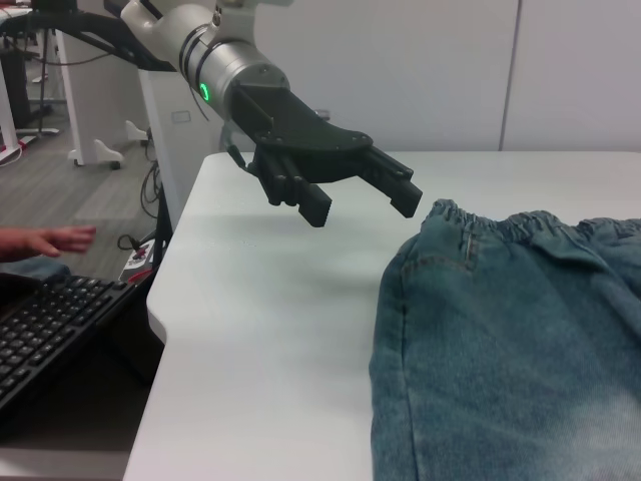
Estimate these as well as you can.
Which has the larger depth value, the surface at <167, 434> or the surface at <476, 242>?

It's the surface at <476, 242>.

Is the camera closer to the surface at <327, 20> than to the surface at <83, 168>? Reply YES or NO.

YES

how far away is the surface at <205, 177> from the camera in this shot

Looks like 725 mm.

Depth to the surface at <580, 27>, please.

It's roughly 762 mm from the lens.

So how far is the surface at <476, 242> from the surface at <83, 168>?

Estimated: 2943 mm.

the camera and the surface at <351, 411> less than 100 mm apart? Reply YES or NO.

NO

how far apart the surface at <167, 434> and the surface at <205, 177>

I'd say 450 mm.

